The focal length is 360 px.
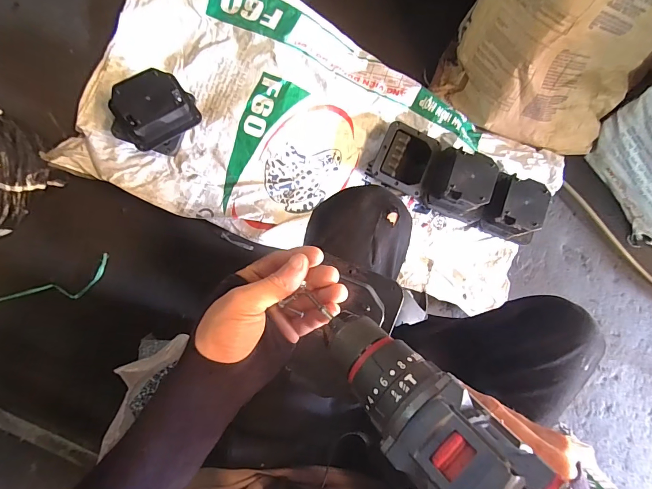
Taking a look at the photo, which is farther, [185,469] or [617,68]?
[617,68]

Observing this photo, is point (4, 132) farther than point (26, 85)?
No

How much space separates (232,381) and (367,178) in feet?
2.21

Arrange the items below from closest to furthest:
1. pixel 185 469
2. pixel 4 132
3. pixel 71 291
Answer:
pixel 185 469 → pixel 4 132 → pixel 71 291

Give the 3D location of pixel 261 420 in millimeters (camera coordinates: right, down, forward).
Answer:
(-72, 197, 399)

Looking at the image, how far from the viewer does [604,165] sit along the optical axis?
89.3 cm

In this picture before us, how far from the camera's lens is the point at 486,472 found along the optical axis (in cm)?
15.6

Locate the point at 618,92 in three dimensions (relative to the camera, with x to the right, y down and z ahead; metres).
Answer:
(0.661, -0.343, 0.783)

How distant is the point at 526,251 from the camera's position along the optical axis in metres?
0.88

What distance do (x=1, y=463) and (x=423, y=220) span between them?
1047 millimetres

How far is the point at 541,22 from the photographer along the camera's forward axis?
664 millimetres

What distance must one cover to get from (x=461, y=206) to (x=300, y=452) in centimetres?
59.8

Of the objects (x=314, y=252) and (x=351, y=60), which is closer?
(x=314, y=252)

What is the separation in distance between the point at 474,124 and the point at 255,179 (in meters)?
0.55

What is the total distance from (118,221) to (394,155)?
62.7 centimetres

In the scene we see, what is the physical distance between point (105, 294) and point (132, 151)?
0.32 meters

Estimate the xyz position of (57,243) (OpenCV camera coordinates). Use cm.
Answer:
(-55.0, -0.1, 76.9)

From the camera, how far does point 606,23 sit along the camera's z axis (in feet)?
2.12

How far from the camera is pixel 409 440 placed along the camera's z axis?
177 mm

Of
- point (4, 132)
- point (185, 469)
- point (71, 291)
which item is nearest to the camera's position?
point (185, 469)

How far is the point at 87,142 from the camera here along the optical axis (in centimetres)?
79.5

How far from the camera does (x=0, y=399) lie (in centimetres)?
75.1

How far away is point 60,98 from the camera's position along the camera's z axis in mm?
835
